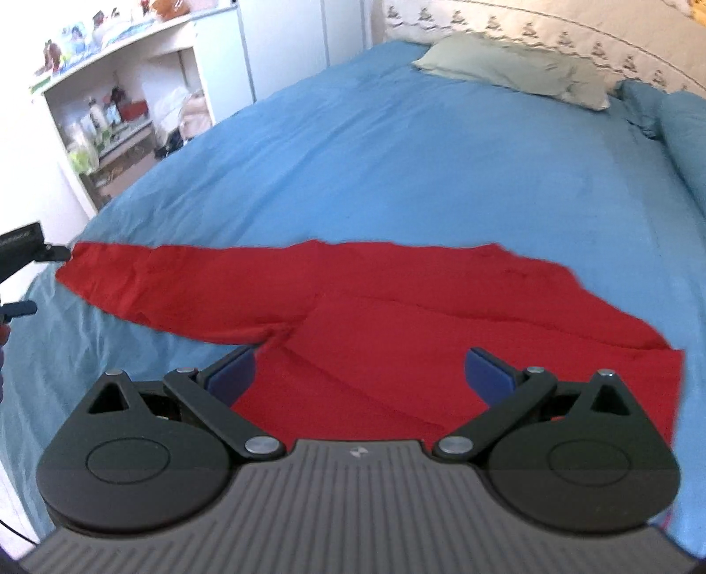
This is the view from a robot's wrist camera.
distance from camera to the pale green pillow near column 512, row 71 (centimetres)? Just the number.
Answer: 78.2
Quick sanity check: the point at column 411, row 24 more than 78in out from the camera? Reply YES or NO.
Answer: NO
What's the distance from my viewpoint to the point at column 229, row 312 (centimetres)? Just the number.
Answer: 34.7
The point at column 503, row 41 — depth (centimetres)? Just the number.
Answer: 92.3
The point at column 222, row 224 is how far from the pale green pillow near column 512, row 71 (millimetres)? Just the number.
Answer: 937
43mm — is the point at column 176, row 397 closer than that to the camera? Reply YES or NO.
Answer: NO
